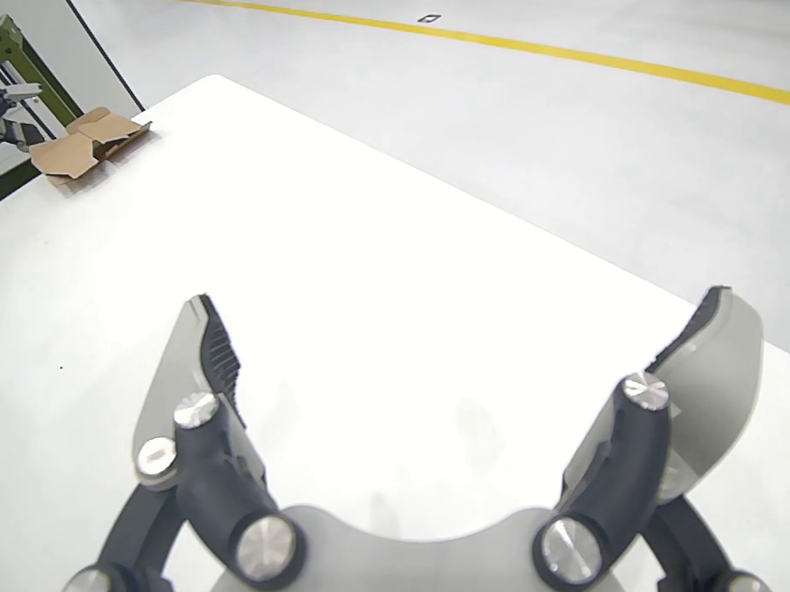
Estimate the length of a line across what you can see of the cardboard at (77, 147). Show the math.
True span ≈ 14.0 cm
Edge pixels: (40, 170), (127, 118)
Span in the image = √((127 - 40)² + (170 - 118)²) = 101 px
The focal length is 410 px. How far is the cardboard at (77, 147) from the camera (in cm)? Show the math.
Depth = focal length × true span / span in the image = 410 × 14.0 / 101 = 56.8 cm
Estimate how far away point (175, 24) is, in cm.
344.8
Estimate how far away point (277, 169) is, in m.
0.473
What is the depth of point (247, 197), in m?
0.448
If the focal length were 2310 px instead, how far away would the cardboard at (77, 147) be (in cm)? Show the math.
Depth = focal length × true span / span in the image = 2310 × 14.0 / 101 = 320.2 cm
